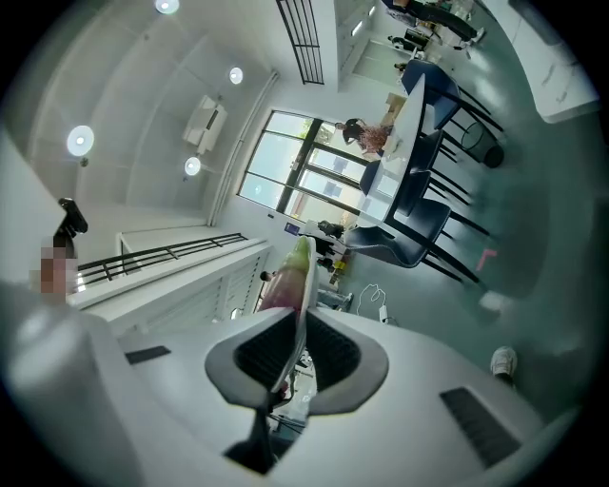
<question>Depth reading at pixel [270, 211]? Use m. A rough figure will do.</question>
<answer>4.4</answer>
<question>So how far is pixel [277, 162] from pixel [256, 262]? Use m. A rough figure will do.</question>
<answer>3.3</answer>
<question>Could you estimate how far pixel [277, 162] is from the camera? Use m. A rough figure will do.</question>
<answer>4.4</answer>
<question>Would pixel [256, 262] be farther from the viewpoint than pixel [237, 252]?</question>
<answer>Yep</answer>
<question>Camera distance of pixel [383, 292]? Use m. A rough figure will do.</question>
<answer>1.5</answer>
<question>Pixel [223, 256] — depth? Use m. A rough figure will do.</question>
<answer>2.6</answer>
